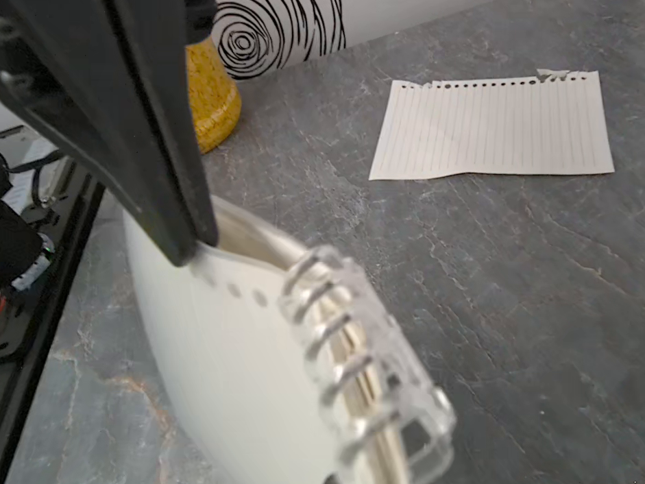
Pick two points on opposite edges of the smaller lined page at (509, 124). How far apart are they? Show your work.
True size ~ 20.6 cm
Opposite edges: (381, 129), (604, 122)
Apparent size = sqrt((604 - 381)**2 + (129 - 122)**2) = 223 px
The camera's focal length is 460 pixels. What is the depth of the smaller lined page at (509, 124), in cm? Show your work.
Depth = focal length * true size / apparent size = 460 * 20.6 / 223 = 42.5 cm
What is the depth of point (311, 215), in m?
0.420
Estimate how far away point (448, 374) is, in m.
0.297
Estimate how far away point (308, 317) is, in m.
0.091
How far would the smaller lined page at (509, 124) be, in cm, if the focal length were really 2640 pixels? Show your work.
Depth = focal length * true size / apparent size = 2640 * 20.6 / 223 = 243.9 cm
